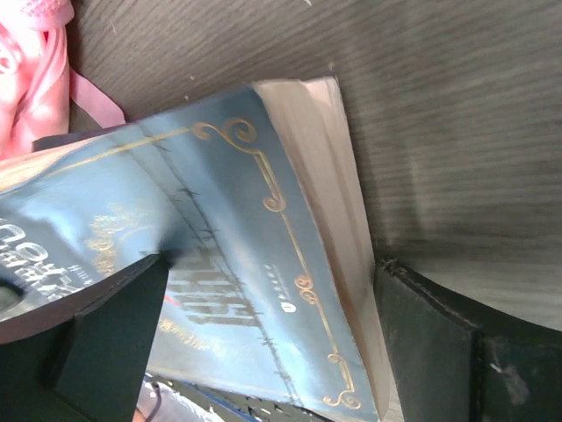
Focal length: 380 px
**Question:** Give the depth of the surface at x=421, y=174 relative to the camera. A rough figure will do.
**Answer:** The camera is 12 centimeters from the surface at x=421, y=174.

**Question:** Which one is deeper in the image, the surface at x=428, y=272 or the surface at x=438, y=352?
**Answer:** The surface at x=428, y=272 is farther.

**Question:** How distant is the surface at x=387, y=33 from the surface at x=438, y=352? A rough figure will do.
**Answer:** The distance is about 8 centimeters.

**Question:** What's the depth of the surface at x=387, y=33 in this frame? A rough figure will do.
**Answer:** The camera is 10 centimeters from the surface at x=387, y=33.

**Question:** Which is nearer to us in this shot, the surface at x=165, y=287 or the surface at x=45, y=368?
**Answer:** Closer: the surface at x=45, y=368

